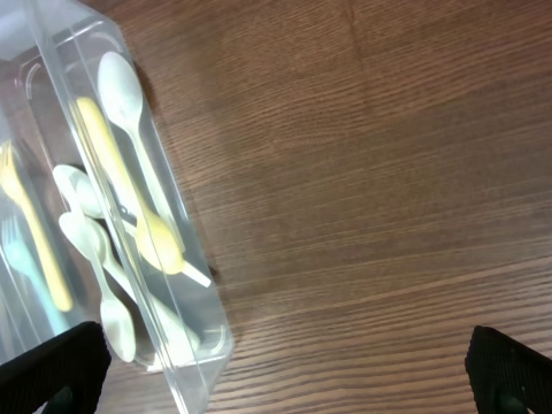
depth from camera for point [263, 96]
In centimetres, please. Roughly 27.4 centimetres
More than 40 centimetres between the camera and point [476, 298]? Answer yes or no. No
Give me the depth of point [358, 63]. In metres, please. Roughly 0.255 metres
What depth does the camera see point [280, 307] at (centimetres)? Roughly 29.8 centimetres
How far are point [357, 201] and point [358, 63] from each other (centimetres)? Roughly 9.6 centimetres
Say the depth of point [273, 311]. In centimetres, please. Roughly 29.9 centimetres
